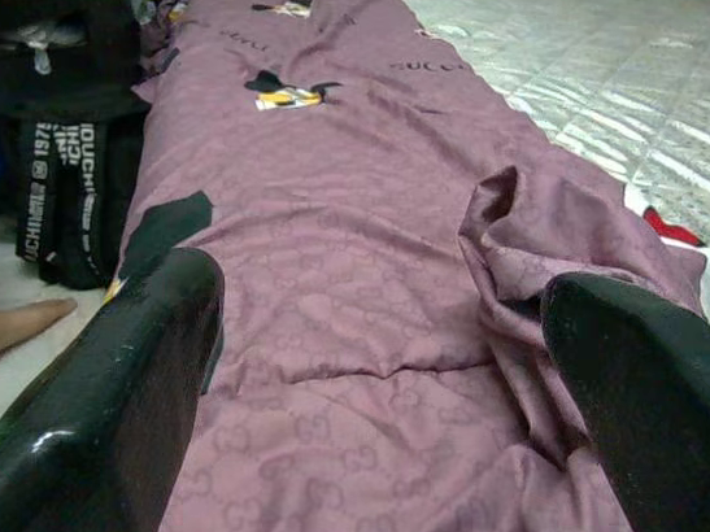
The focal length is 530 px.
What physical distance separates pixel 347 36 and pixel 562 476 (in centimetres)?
81.1

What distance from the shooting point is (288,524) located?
20.2 centimetres

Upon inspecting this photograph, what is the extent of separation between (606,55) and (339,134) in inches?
22.96

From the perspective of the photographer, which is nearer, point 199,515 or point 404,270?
point 199,515

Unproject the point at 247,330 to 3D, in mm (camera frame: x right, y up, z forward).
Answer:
(-61, -36, 299)

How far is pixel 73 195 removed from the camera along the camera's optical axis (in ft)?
3.040

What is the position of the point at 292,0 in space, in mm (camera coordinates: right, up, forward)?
(-130, 548, 1071)

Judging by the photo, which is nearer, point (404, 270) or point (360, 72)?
point (404, 270)

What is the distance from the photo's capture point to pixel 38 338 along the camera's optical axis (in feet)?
2.965

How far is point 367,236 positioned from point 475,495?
0.211 m

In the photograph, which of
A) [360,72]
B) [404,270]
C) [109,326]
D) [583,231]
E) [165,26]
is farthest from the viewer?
[165,26]

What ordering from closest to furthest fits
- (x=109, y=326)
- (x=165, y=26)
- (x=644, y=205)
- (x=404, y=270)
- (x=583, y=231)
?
1. (x=109, y=326)
2. (x=583, y=231)
3. (x=404, y=270)
4. (x=644, y=205)
5. (x=165, y=26)

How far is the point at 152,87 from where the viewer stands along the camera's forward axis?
105.7 centimetres

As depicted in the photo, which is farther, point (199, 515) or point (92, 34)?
point (92, 34)

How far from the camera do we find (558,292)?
0.099m

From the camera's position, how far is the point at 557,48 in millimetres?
909

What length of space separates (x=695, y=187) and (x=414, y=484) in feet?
1.479

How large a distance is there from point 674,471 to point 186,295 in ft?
0.235

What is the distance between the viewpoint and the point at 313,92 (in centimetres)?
66.8

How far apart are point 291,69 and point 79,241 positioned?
0.515 metres

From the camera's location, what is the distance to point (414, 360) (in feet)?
0.918

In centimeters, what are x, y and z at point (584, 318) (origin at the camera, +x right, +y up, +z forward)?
(3.9, -0.9, 9.0)

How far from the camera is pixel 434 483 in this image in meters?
0.218
